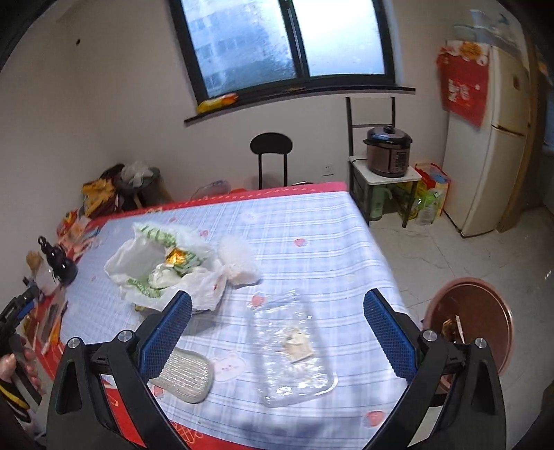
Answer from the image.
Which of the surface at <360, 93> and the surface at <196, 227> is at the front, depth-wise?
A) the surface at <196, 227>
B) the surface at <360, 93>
A)
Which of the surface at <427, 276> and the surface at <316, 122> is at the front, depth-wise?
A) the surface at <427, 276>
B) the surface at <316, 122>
A)
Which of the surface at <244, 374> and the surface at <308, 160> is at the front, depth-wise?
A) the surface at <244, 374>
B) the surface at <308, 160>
A)
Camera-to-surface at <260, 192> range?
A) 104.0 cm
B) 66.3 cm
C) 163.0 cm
B)
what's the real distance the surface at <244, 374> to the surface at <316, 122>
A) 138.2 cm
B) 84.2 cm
A)
